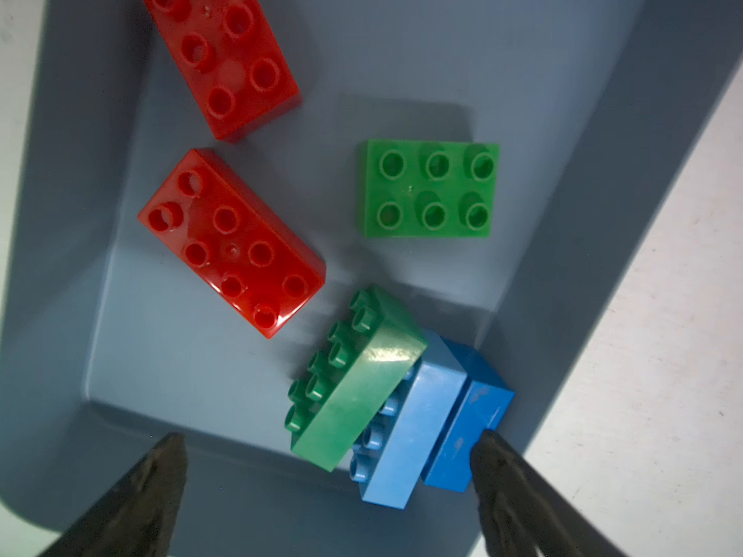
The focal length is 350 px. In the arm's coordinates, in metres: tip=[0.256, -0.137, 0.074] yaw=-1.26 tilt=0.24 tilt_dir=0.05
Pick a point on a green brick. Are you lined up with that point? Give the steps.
Green brick: at (358, 376)
Where the gripper would land: (327, 368)
Gap right in the image ~ 0.011 m
Gap up in the image ~ 0.002 m
Image right, in the arm's axes = (cos(yaw), sin(yaw)) = (cos(-1.26), sin(-1.26)) = (0.306, -0.952)
Image up, in the arm's axes = (-sin(yaw), cos(yaw)) = (0.952, 0.306)
Move = gap right * image right + gap up * image up = 0.011 * (0.306, -0.952) + 0.002 * (0.952, 0.306) = (0.005, -0.010) m
New position = tip + move = (0.256, -0.137) + (0.005, -0.010) = (0.261, -0.147) m
Length of the move = sqrt(0.005**2 + (-0.010)**2) = 0.011 m
Lined up (within 0.02 m)? 0.011 < 0.02, so yes
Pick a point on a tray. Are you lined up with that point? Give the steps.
Tray: at (69, 217)
Where the gripper would land: (327, 368)
Gap right in the image ~ -0.087 m
Gap up in the image ~ 0.055 m
Image right, in the arm's axes = (cos(yaw), sin(yaw)) = (cos(-1.26), sin(-1.26)) = (0.306, -0.952)
Image up, in the arm's axes = (-sin(yaw), cos(yaw)) = (0.952, 0.306)
Move = gap right * image right + gap up * image up = -0.087 * (0.306, -0.952) + 0.055 * (0.952, 0.306) = (0.026, 0.100) m
New position = tip + move = (0.256, -0.137) + (0.026, 0.100) = (0.282, -0.037) m
Length of the move = sqrt(0.026**2 + 0.100**2) = 0.103 m
Lined up (within 0.02 m)? 0.103 >= 0.02, so no
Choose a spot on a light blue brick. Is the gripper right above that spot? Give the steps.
Light blue brick: at (410, 430)
Where the gripper would land: (327, 368)
Gap right in the image ~ 0.033 m
Gap up in the image ~ -0.023 m
Image right, in the arm's axes = (cos(yaw), sin(yaw)) = (cos(-1.26), sin(-1.26)) = (0.306, -0.952)
Image up, in the arm's axes = (-sin(yaw), cos(yaw)) = (0.952, 0.306)
Move = gap right * image right + gap up * image up = 0.033 * (0.306, -0.952) + (-0.023) * (0.952, 0.306) = (-0.012, -0.038) m
New position = tip + move = (0.256, -0.137) + (-0.012, -0.038) = (0.244, -0.175) m
Length of the move = sqrt((-0.012)**2 + (-0.038)**2) = 0.040 m
Lined up (within 0.02 m)? 0.040 >= 0.02, so no
